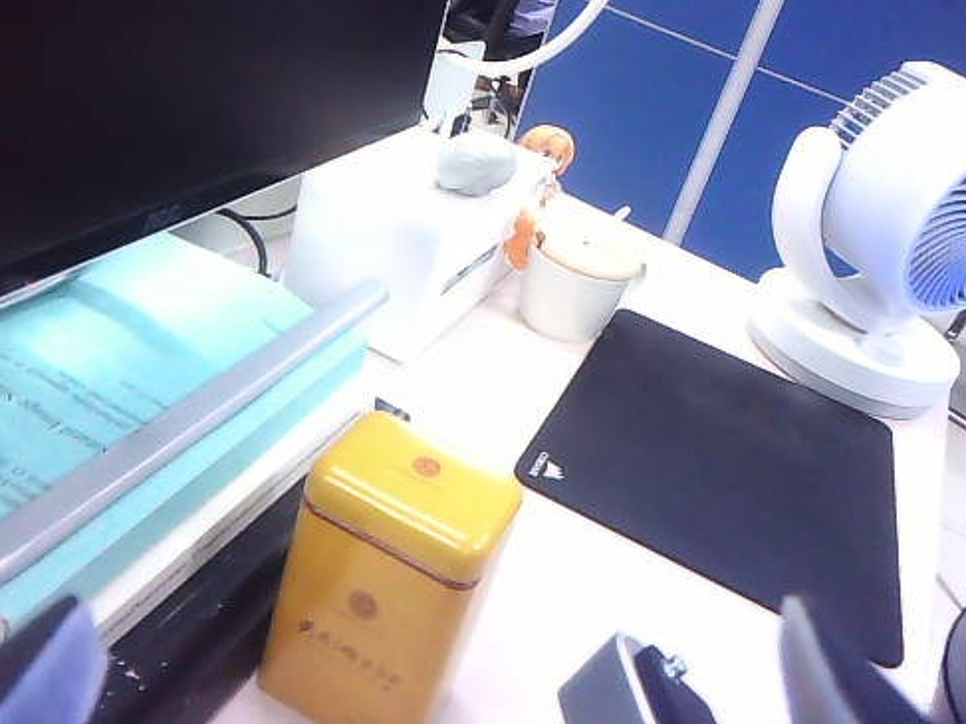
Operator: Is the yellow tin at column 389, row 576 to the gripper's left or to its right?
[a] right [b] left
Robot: b
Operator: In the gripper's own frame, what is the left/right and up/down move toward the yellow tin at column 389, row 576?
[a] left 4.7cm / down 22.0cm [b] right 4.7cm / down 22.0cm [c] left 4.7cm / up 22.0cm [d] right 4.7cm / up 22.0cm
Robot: a
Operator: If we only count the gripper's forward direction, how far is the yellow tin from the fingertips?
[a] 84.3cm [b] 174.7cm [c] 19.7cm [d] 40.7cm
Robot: c
